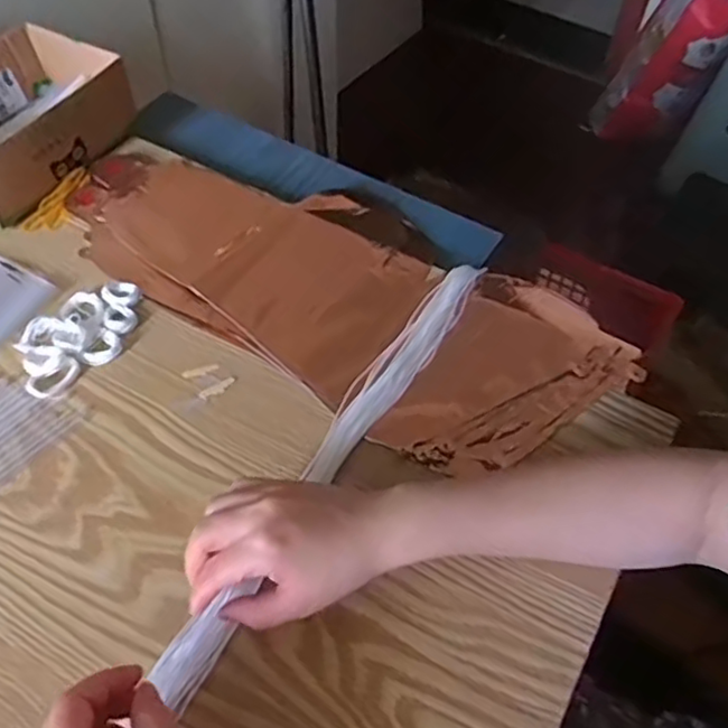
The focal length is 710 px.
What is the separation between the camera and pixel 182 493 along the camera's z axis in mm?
480

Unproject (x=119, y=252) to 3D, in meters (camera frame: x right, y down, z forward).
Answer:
(-0.205, -0.093, 0.597)

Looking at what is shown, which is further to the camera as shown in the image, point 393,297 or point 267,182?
point 267,182

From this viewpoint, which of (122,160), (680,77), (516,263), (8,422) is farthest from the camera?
(680,77)

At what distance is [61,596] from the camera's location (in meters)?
0.436

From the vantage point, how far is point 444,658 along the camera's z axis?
0.424 m

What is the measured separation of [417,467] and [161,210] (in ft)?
1.060

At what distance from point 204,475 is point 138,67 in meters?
0.810

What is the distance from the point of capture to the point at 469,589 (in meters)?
0.448

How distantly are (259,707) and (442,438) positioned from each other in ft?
0.691

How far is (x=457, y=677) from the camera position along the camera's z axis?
16.41 inches

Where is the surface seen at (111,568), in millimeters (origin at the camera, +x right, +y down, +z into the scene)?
(-159, 128, 448)

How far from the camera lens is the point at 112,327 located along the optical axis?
55.3cm

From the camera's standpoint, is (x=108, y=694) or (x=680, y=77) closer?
(x=108, y=694)

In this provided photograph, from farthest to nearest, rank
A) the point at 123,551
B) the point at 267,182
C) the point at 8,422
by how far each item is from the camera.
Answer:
the point at 267,182
the point at 8,422
the point at 123,551

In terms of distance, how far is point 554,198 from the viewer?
2.189 m

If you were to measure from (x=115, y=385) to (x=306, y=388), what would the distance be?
14.1 centimetres

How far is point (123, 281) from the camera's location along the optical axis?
0.580 metres

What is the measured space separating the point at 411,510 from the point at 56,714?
20.4cm

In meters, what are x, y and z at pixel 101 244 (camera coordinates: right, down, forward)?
(-0.222, -0.101, 0.603)

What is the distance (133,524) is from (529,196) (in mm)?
1922

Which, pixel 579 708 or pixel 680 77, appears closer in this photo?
pixel 579 708

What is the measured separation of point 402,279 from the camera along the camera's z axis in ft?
1.978
